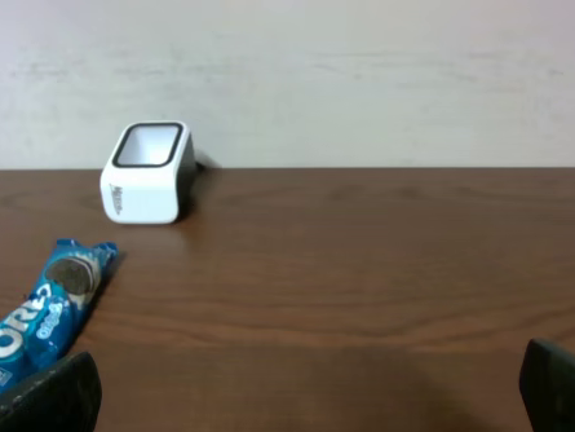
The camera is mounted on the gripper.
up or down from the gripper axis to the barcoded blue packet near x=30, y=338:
down
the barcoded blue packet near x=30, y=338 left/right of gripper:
left
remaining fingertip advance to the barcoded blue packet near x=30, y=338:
17 centimeters
